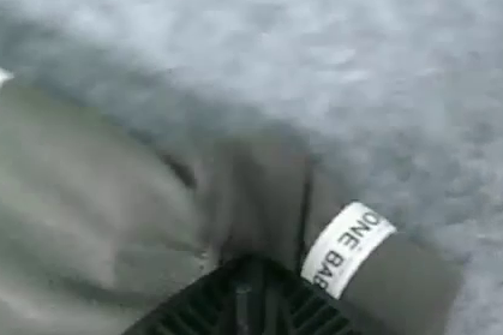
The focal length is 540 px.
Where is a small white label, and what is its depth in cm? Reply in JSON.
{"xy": [343, 246], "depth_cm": 11.9}
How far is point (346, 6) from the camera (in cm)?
11.1
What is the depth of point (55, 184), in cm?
11.8
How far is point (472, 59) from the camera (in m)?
0.114
